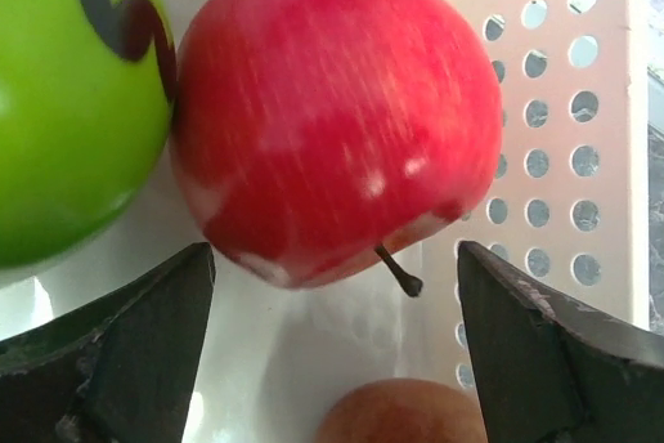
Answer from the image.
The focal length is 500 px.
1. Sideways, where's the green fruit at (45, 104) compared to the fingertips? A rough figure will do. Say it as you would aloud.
Left by forty millimetres
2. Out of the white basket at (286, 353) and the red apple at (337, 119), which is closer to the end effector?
The white basket
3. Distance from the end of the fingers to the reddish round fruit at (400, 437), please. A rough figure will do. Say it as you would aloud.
Fifty-four millimetres
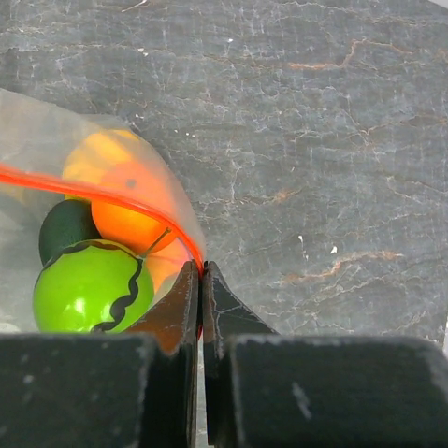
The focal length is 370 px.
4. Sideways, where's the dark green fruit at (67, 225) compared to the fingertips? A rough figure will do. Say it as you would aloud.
Left by one hundred thirteen millimetres
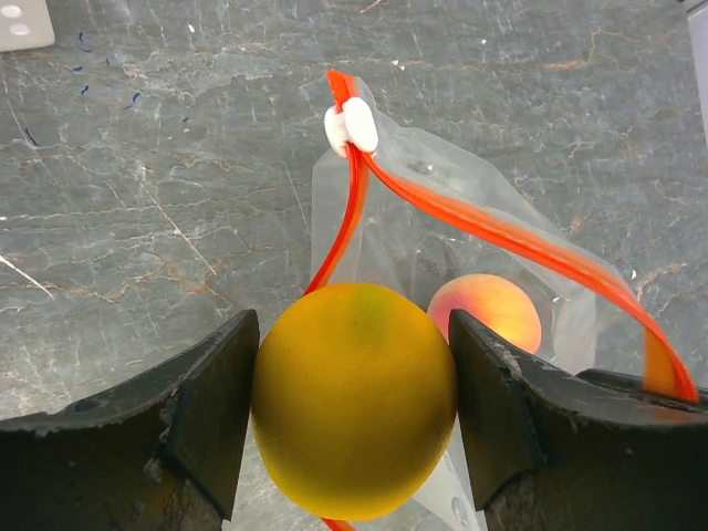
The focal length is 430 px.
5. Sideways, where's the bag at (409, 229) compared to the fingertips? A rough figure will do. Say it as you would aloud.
Right by forty-three millimetres
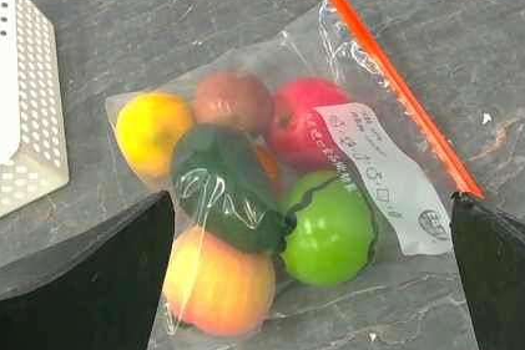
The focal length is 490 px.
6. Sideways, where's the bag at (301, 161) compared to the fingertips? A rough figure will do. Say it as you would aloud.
Left by nine millimetres
